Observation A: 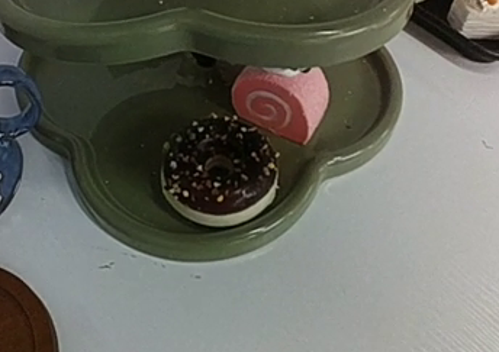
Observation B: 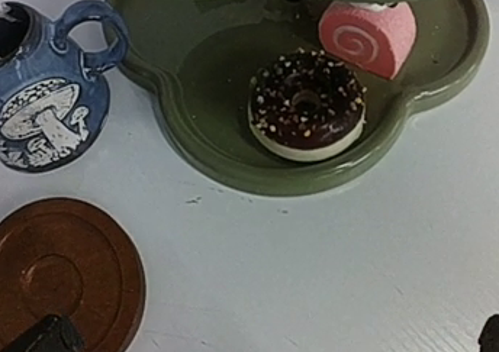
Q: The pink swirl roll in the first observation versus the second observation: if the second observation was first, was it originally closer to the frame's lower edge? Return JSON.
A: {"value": "no"}
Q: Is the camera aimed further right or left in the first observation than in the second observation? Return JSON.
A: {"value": "right"}
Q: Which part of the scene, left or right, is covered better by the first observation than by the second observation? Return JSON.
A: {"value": "right"}
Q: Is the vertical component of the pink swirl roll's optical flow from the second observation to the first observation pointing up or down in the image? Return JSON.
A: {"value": "down"}
